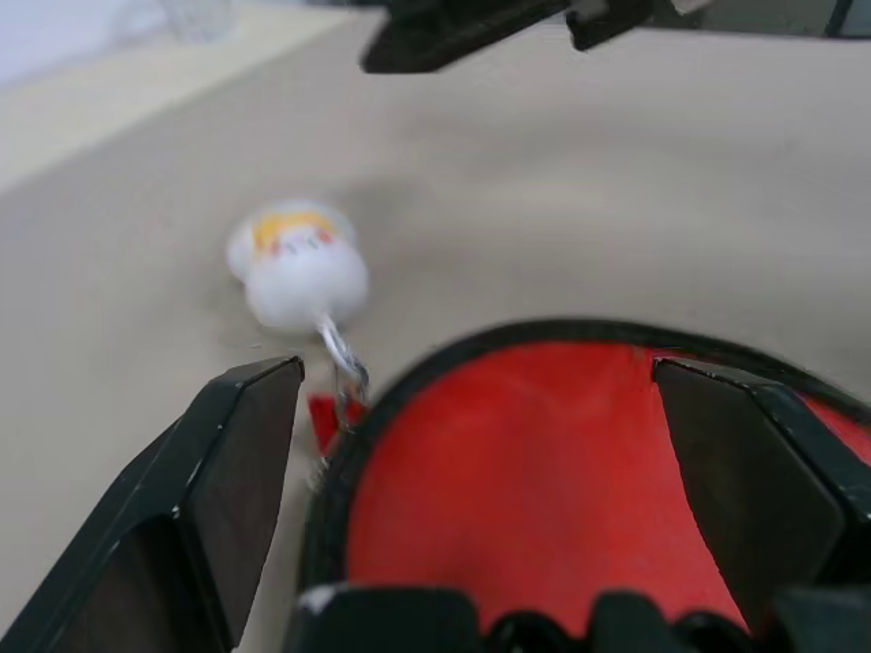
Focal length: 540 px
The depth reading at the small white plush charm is 20.1 centimetres.
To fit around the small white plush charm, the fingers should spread 4.8 centimetres.
